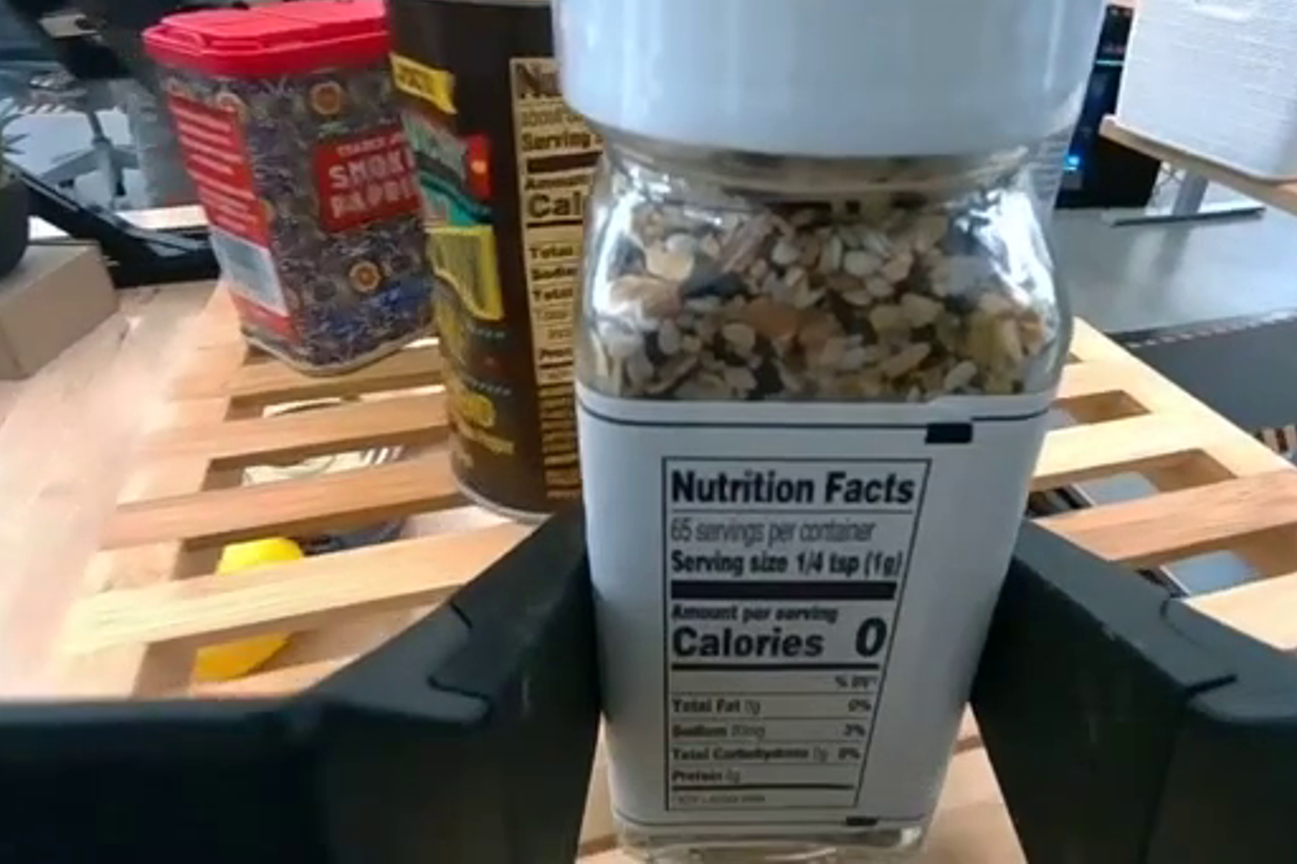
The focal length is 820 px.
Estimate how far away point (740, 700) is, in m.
0.085
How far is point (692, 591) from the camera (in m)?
0.077
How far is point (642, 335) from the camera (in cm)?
6.5
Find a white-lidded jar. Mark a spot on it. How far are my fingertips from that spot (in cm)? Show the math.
Where the fingertips would meet: pixel (780, 548), depth ≈ 10.9 cm
White-lidded jar: pixel (819, 386), depth ≈ 6.6 cm
Ahead = object depth − fingertip depth = 6.6 − 10.9 = -4.3 cm
Right of the fingertips ≈ -0.1 cm
Down from the fingertips ≈ -2.0 cm
Total distance = √(ahead² + right² + down²) = √((-4.3)² + (-0.1)² + (-2.0)²) = 4.7 cm
